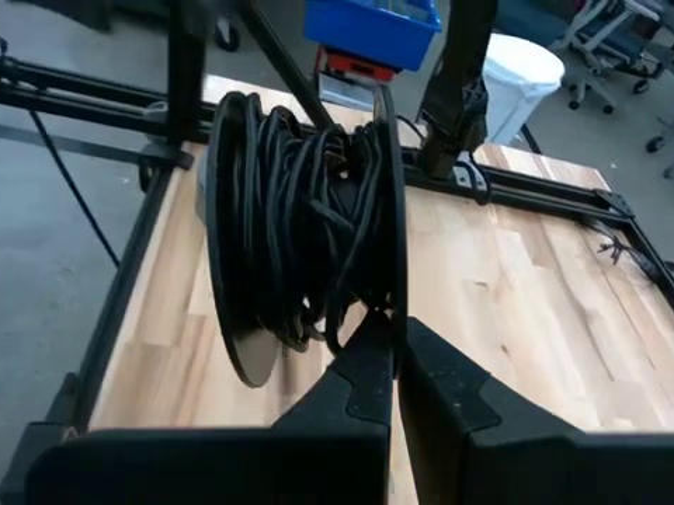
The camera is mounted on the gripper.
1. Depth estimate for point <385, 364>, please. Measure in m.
0.077
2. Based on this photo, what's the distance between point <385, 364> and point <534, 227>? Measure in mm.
688
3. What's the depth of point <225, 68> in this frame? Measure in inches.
90.4
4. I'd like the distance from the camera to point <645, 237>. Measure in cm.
72.9
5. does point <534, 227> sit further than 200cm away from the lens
No
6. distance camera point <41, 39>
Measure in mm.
2010
